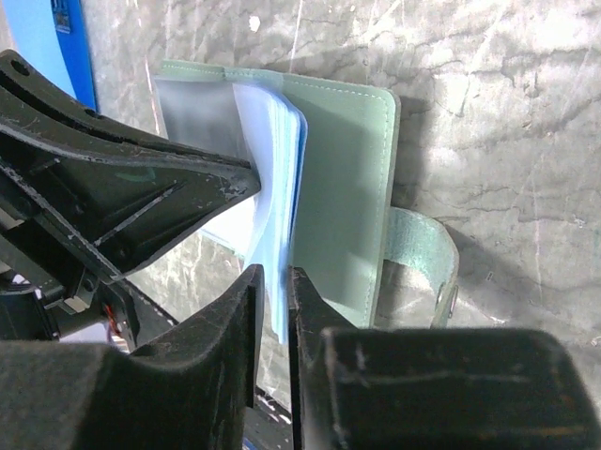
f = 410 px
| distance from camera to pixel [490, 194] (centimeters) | 12.5 |
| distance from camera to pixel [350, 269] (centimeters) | 17.1 |
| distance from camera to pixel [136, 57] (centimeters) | 27.2 |
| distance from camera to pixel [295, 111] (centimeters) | 14.8 |
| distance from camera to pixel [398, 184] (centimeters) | 14.9 |
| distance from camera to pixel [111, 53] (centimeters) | 29.9 |
